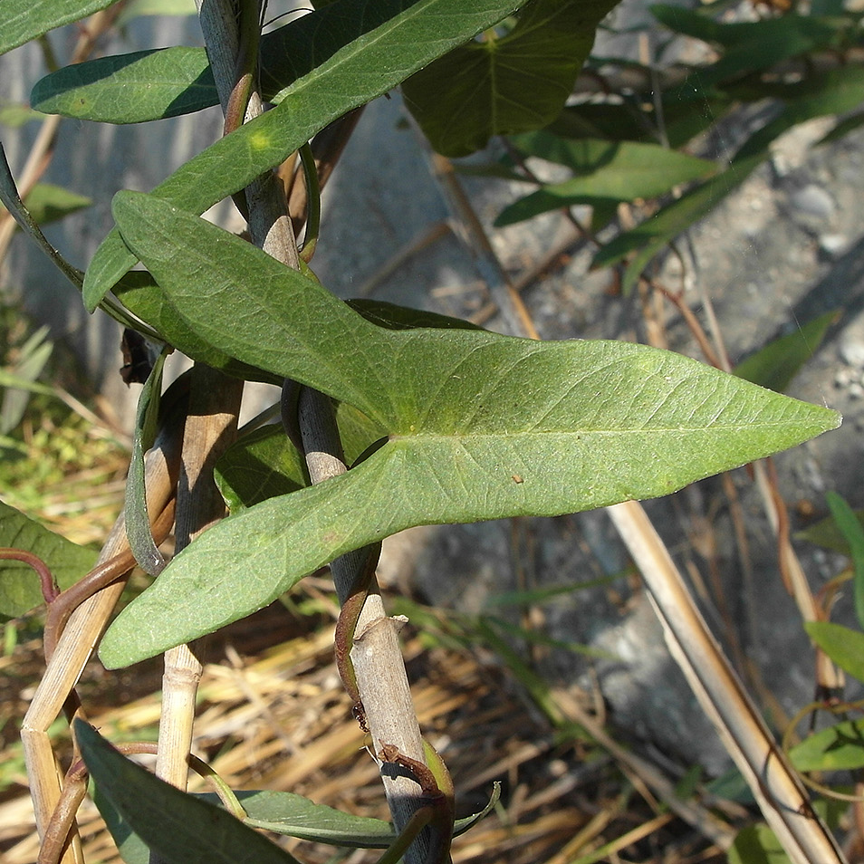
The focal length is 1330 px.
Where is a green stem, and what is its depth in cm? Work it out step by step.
Location: (310, 202)
Edge pixels: (308, 142), (312, 259)
Size in the image = √((312 - 308)² + (259 - 142)²) = 117 px
True size ≈ 1.8 cm
Depth = focal length · true size / size in the image = 1330 · 1.8 / 117 = 20.5 cm
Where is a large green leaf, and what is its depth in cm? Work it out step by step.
Location: (430, 420)
Edge pixels: (207, 339), (836, 420)
Size in the image = √((836 - 207)² + (420 - 339)²) = 634 px
True size ≈ 8.2 cm
Depth = focal length · true size / size in the image = 1330 · 8.2 / 634 = 17.2 cm
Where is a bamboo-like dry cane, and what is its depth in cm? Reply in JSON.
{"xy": [321, 424], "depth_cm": 19.3}
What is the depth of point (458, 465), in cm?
17.7
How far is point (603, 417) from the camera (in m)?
0.173
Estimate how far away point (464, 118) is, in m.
0.273
